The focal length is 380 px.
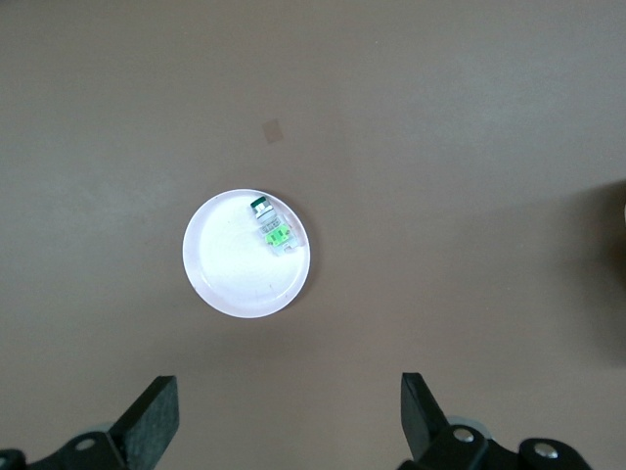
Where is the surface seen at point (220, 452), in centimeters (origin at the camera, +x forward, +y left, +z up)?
(60.3, 15.3, -34.2)

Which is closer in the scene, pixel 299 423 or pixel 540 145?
pixel 540 145

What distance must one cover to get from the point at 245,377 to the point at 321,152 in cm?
35.8

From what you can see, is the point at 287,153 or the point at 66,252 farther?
the point at 66,252

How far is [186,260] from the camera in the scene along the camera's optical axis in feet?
1.801

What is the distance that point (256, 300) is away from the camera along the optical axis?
1.843 ft

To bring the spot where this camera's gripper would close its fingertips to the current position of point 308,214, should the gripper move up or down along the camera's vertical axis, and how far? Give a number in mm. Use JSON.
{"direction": "up", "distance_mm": 97}

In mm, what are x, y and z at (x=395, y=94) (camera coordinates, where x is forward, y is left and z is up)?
(509, -107, 195)

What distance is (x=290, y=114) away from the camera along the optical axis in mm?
525

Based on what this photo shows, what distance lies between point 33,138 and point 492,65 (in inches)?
26.20

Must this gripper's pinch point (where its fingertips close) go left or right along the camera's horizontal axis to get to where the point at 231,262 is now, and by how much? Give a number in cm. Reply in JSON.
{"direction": "left", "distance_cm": 11.4}

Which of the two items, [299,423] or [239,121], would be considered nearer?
[239,121]

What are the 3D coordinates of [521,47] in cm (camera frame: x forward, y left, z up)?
(48.7, -26.7, 24.8)

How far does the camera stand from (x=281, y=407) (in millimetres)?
583

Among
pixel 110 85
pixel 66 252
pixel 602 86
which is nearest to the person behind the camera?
pixel 602 86

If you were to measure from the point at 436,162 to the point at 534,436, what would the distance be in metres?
0.437

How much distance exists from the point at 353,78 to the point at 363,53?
35 mm

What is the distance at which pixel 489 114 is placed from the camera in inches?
19.72

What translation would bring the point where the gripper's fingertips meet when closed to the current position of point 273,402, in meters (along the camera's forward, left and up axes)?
(0.419, 0.056, -0.190)

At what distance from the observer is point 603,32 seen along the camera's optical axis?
476 mm

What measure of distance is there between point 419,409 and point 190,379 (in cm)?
54.9

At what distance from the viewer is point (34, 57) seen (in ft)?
1.806

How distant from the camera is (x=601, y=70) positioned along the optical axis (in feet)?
1.581

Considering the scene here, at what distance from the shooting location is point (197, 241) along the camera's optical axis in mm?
555

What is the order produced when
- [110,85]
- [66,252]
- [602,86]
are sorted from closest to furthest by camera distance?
[602,86] → [110,85] → [66,252]

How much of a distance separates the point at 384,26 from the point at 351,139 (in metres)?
0.152

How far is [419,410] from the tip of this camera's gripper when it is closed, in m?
0.061
